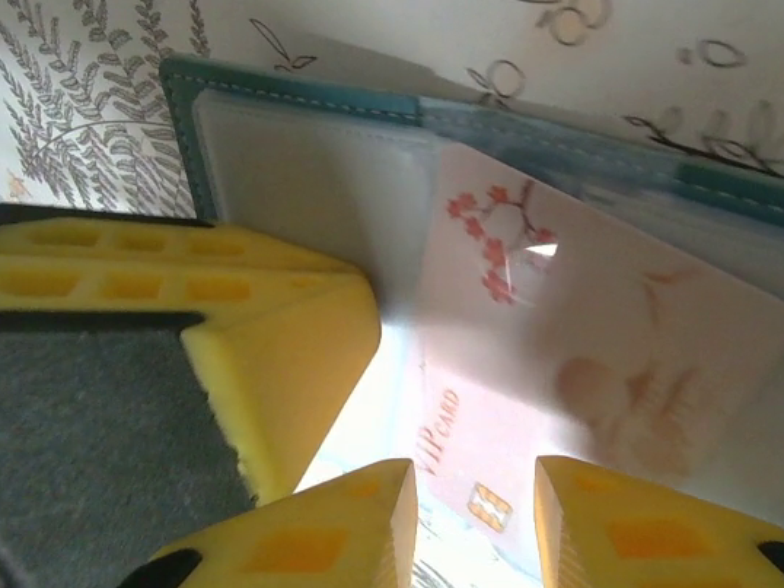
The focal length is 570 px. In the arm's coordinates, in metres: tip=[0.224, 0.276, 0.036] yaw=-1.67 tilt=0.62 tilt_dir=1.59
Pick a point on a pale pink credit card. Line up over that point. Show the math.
Pale pink credit card: pixel (611, 308)
Where the gripper would land: (537, 409)
Error right in the image ~ 0.011 m
Error up in the image ~ 0.026 m
Image right, in the arm's axes = (cos(yaw), sin(yaw)) = (cos(-1.67), sin(-1.67)) = (-0.099, -0.995)
Image up, in the arm's axes = (-sin(yaw), cos(yaw)) = (0.995, -0.099)
Move = error right * image right + error up * image up = 0.011 * (-0.099, -0.995) + 0.026 * (0.995, -0.099) = (0.025, -0.014) m
New position = tip + move = (0.224, 0.276) + (0.025, -0.014) = (0.249, 0.262) m
Length of the move = sqrt(0.025**2 + (-0.014)**2) = 0.029 m
Already lined up (within 0.02 m)? 0.029 >= 0.02, so no
